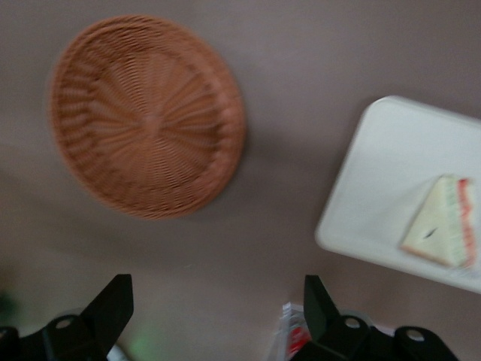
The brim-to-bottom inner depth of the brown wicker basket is 4.3 centimeters.
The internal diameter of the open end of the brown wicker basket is 27.3 centimeters.
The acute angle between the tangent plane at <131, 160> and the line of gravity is 87 degrees.
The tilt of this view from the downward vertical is 19 degrees.
